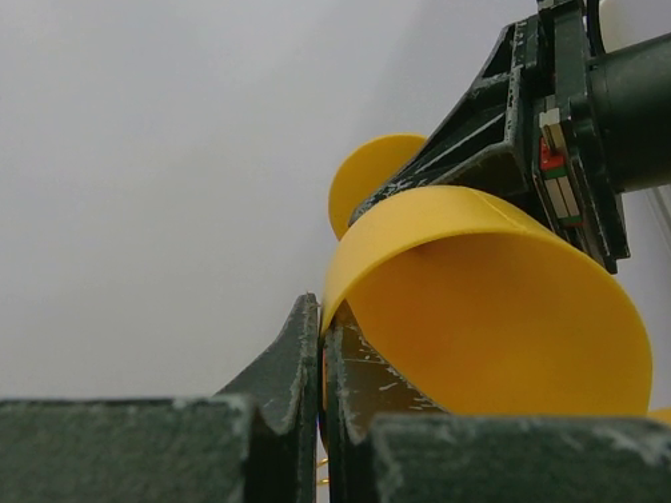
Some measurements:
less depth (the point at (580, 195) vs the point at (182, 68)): the point at (580, 195)
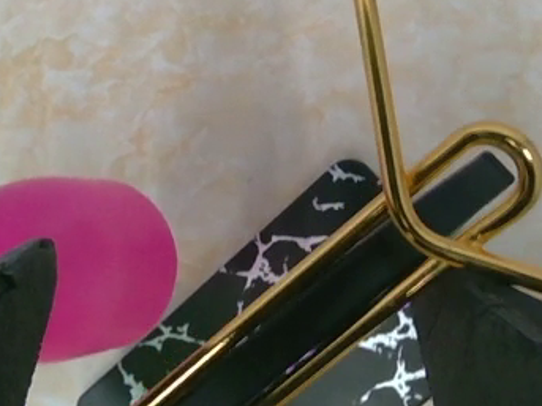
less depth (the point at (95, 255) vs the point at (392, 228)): the point at (392, 228)
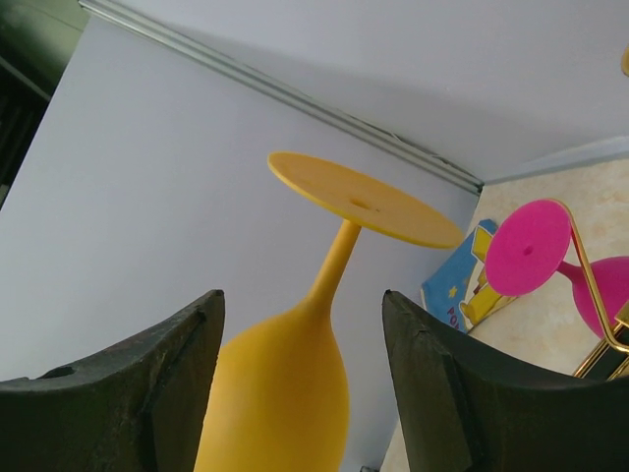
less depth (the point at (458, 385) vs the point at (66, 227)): the point at (458, 385)
